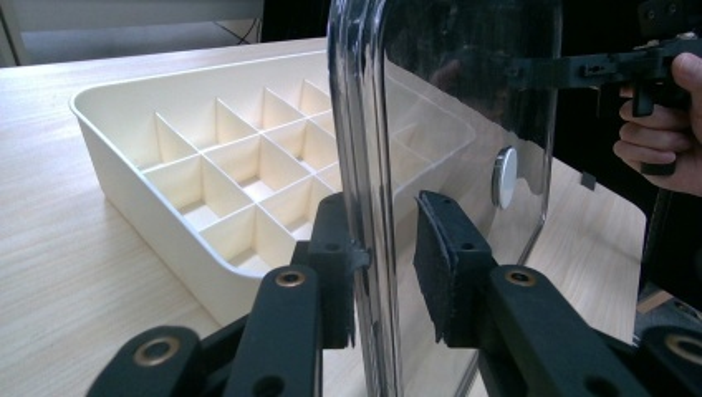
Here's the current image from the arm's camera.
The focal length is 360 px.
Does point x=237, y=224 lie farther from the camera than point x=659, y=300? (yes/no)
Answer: No.
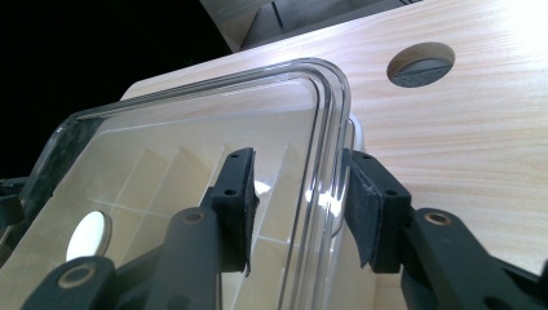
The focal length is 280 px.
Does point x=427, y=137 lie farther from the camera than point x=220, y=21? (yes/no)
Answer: No.
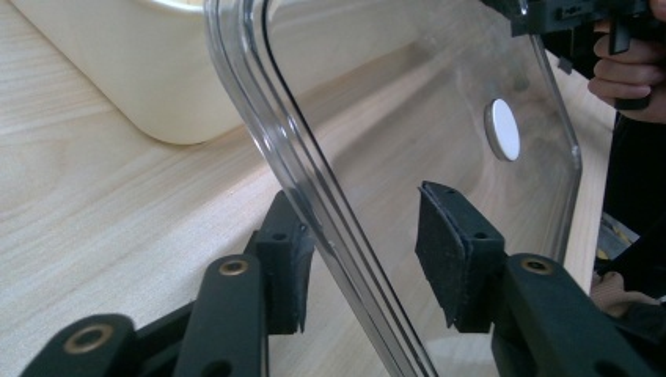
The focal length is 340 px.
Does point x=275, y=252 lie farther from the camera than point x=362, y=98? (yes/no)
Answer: No.
